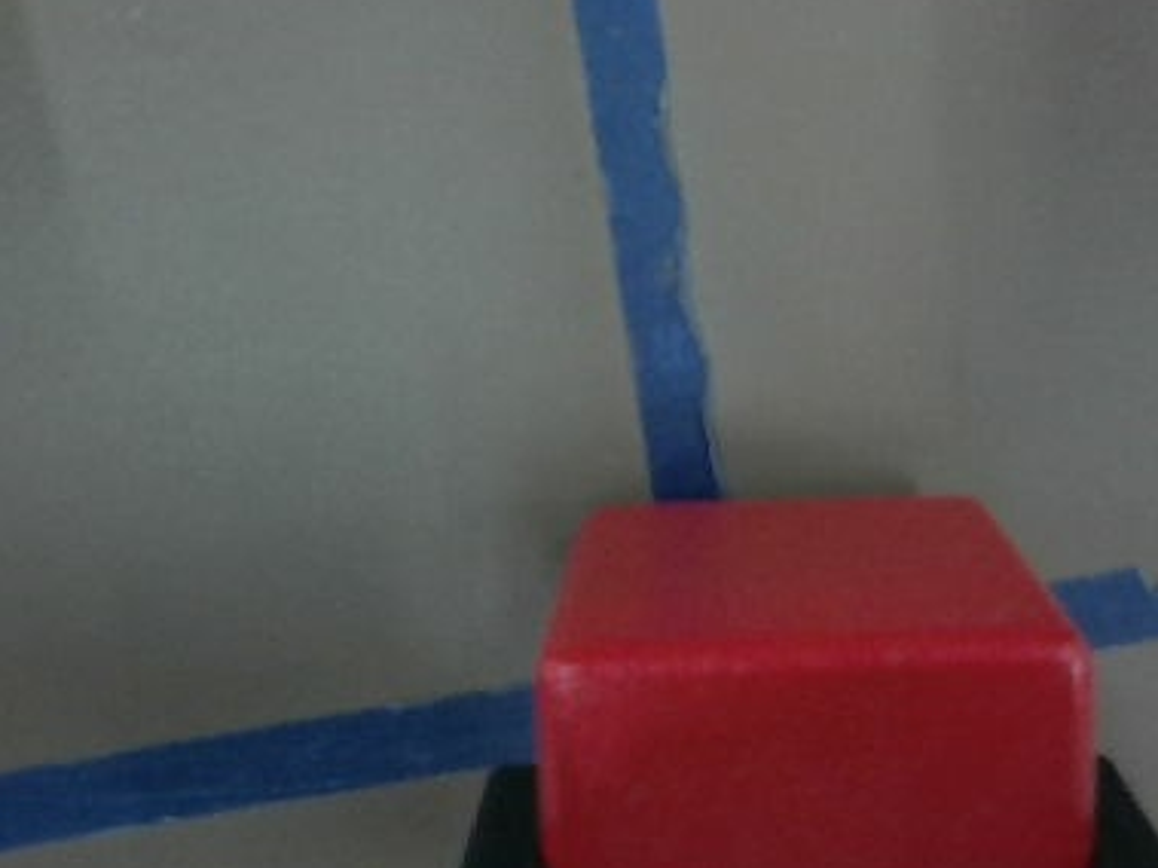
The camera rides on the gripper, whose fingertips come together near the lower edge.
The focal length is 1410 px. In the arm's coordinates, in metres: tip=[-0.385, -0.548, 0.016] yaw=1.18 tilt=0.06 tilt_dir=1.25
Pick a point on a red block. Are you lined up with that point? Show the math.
Red block: at (817, 707)
Going straight down, the gripper lands at: (796, 836)
Error right in the image ~ -0.002 m
Error up in the image ~ 0.027 m
Image right, in the arm's axes = (cos(yaw), sin(yaw)) = (cos(1.18), sin(1.18)) = (0.381, 0.925)
Image up, in the arm's axes = (-sin(yaw), cos(yaw)) = (-0.925, 0.381)
Move = error right * image right + error up * image up = -0.002 * (0.381, 0.925) + 0.027 * (-0.925, 0.381) = (-0.026, 0.008) m
Goal = tip + move = (-0.385, -0.548) + (-0.026, 0.008) = (-0.411, -0.540) m
Distance to move = sqrt((-0.026)**2 + 0.008**2) = 0.027 m
Lined up (within 0.02 m)? 0.027 >= 0.02, so no
